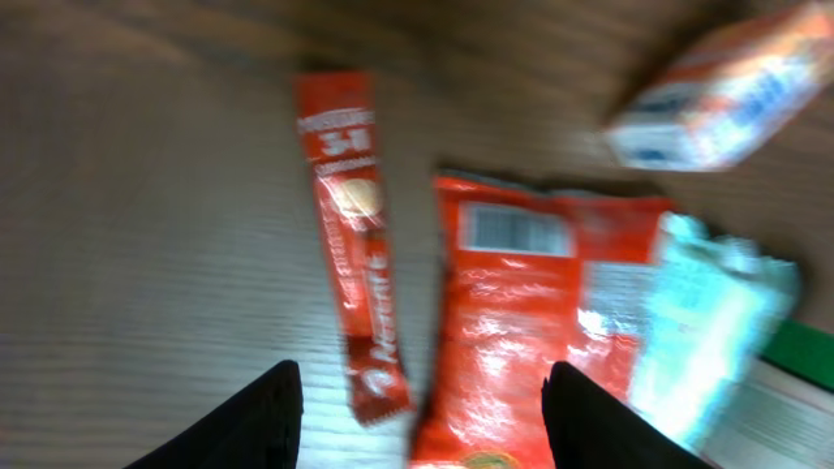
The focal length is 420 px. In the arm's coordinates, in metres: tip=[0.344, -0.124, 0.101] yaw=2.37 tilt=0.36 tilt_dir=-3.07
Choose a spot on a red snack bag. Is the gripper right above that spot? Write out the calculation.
Red snack bag: at (336, 128)
Spot straight below the gripper: (363, 268)
Error right in the image ≈ -0.010 m
Error up in the image ≈ 0.062 m
Image right, in the arm's axes = (cos(yaw), sin(yaw)) = (cos(2.37), sin(2.37)) = (-0.717, 0.697)
Image up, in the arm's axes = (-sin(yaw), cos(yaw)) = (-0.697, -0.717)
Move = error right * image right + error up * image up = -0.010 * (-0.717, 0.697) + 0.062 * (-0.697, -0.717) = (-0.036, -0.051) m
Target = tip + move = (0.344, -0.124) + (-0.036, -0.051) = (0.308, -0.175) m
Distance to move = sqrt((-0.036)^2 + (-0.051)^2) = 0.062 m
Lined up (within 0.02 m)? 0.062 >= 0.02, so no
